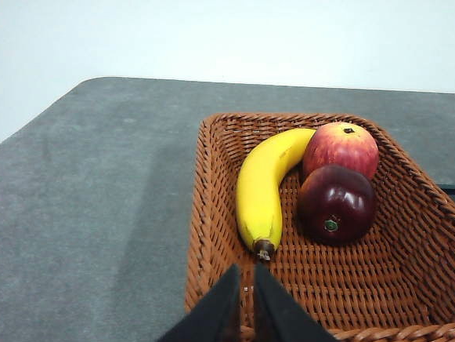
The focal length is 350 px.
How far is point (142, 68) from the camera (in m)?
0.69
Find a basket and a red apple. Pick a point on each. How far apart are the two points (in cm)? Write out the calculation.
Basket: at (218, 235), depth: about 24.3 cm
Red apple: at (342, 147), depth: about 31.8 cm
Difference across the image: about 12.6 cm
Depth difference = 31.8 - 24.3 = 7.5 cm
Distance = sqrt(difference across the image^2 + depth difference^2) = sqrt(12.6^2 + 7.5^2) = 14.7 cm
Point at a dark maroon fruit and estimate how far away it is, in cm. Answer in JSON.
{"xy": [336, 204], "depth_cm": 27.2}
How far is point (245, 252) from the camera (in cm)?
28.1
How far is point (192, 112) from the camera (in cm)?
56.6
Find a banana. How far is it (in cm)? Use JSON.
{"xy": [261, 192], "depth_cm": 28.9}
